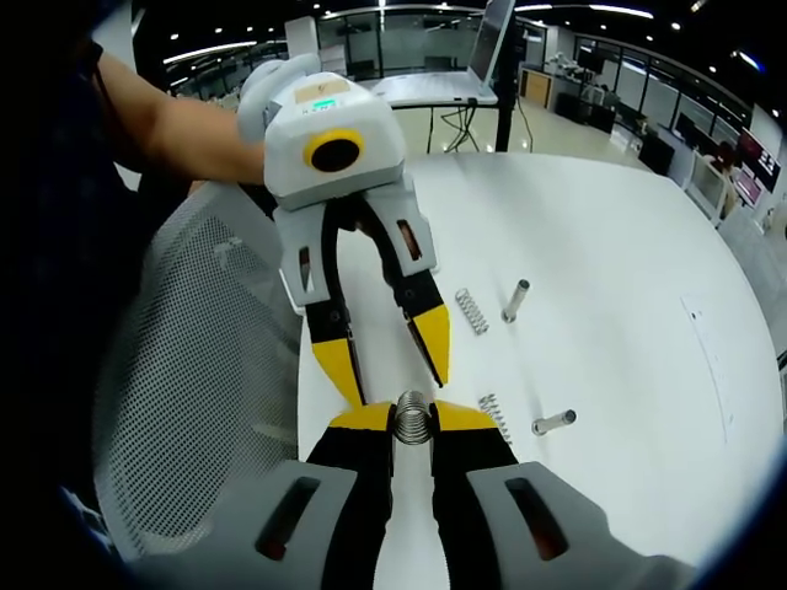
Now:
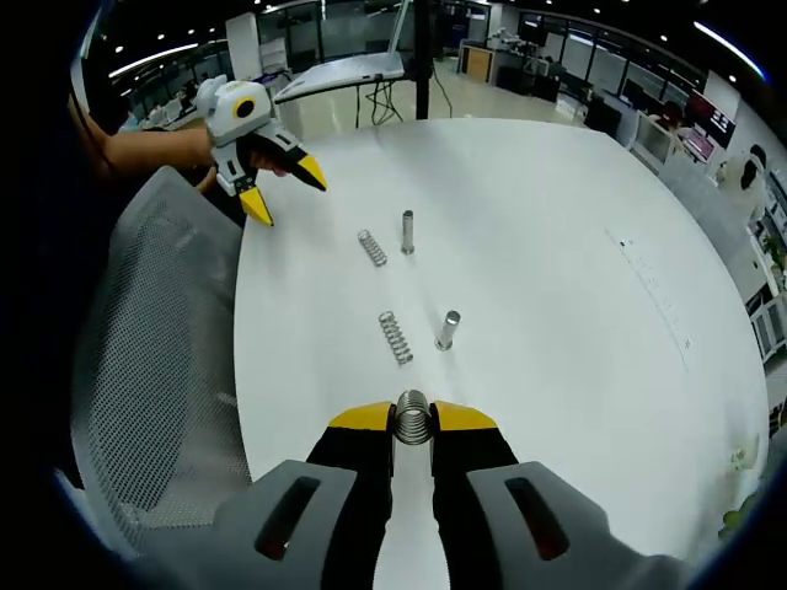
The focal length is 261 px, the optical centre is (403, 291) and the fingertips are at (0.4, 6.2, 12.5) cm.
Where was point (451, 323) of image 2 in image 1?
[566, 423]
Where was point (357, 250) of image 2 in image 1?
[454, 310]
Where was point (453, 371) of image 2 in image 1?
[543, 454]
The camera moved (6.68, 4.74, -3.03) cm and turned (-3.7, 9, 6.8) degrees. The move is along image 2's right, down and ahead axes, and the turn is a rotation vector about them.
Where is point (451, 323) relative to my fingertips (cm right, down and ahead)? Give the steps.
Same point in image 1: (566, 423)
Lens distortion: too large to triangulate
Estimated depth ~ 19.8 cm
Right of the camera ~ 3.8 cm
Down from the camera ~ 2.5 cm
Offset = (right, down, depth) - fingertips = (3.8, 2.5, 19.8) - (0.4, 6.2, 12.5) = (3.4, -3.7, 7.3) cm
Is that point where the fingertips would close? no
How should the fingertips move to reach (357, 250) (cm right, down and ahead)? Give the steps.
Same point in image 1: (454, 310)
Lens distortion: small
Corrected for the turn = (454, 310) rotated by (3.7, -9, -6.8) degrees = (413, 289)
Parallax in x = 413 - 357 = 56 px
Pixels from centre = 413 - 403 = 10 px
Depth = (focal length * move right - pixels from centre * move ahead) / parallax = (261 * 6.68 - 10 * (-3.03)) / 56 = (1743.48 - (-30.3)) / 56 = 1773.78 / 56 = 31.7 cm
Right of the camera = (x - centre x) * depth / focal length = (357 - 403) * 31.7 / 261 = -5.6 cm
Down from the camera = (y - centre y) * depth / focal length = (250 - 291) * 31.7 / 261 = -5.0 cm
Offset = (right, down, depth) - fingertips = (-5.6, -5.0, 31.7) - (0.4, 6.2, 12.5) = (-6.0, -11.2, 19.2) cm
Is that point where the fingertips would close? no
